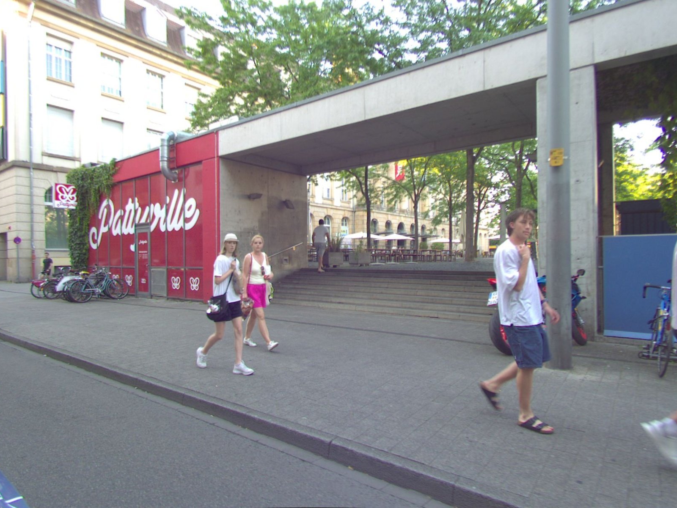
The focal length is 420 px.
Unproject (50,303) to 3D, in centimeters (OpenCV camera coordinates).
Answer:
(-1012, 168, 1426)

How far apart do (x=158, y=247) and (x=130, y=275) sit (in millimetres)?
2097

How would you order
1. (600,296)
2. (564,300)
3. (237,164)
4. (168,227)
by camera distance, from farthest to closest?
1. (168,227)
2. (237,164)
3. (600,296)
4. (564,300)

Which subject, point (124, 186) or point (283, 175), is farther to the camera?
point (124, 186)

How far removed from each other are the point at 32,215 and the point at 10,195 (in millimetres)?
1888

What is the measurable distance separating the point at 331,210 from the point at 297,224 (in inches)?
1410

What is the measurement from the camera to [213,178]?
1214cm

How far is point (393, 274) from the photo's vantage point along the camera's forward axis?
41.7 feet

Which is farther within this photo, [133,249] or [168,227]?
[133,249]

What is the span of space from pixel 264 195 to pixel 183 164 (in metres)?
2.67

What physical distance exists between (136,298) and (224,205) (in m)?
5.69

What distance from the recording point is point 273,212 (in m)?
13.8

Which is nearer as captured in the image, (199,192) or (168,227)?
(199,192)

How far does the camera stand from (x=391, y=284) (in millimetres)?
11484

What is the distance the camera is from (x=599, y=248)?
6.70 m

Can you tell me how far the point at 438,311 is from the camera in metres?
9.22

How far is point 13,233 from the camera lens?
24727 mm

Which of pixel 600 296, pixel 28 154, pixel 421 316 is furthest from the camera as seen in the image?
pixel 28 154

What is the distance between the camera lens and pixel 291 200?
47.6ft

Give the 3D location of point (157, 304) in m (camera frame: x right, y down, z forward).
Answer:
(-5.72, 1.54, 12.99)

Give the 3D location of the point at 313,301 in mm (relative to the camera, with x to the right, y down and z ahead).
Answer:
(-682, 1253, 11411)

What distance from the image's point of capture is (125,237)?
15410 mm

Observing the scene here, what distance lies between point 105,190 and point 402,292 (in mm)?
12409
